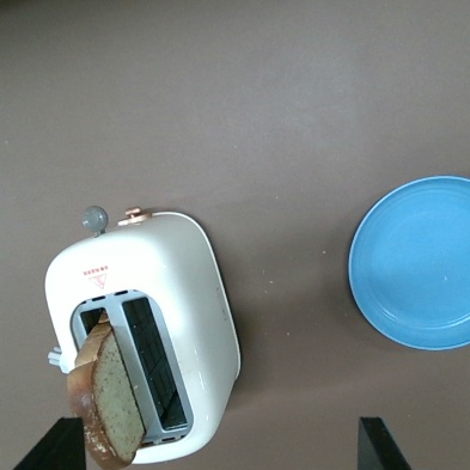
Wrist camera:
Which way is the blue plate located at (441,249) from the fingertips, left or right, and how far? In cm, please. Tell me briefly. Around 22.7 cm right.
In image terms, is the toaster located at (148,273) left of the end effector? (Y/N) Y
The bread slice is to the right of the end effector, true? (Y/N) N
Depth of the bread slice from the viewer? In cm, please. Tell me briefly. 36.7 cm.
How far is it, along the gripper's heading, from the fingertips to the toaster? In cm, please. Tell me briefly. Approximately 24.4 cm.
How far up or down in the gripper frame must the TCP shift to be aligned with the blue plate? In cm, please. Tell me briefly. 3.3 cm up in the wrist view.
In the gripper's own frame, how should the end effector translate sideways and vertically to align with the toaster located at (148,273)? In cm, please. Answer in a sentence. It's 8.1 cm left and 2.2 cm up in the gripper's frame.
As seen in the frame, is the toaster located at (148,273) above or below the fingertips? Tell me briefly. The toaster located at (148,273) appears above the fingertips in the frame.
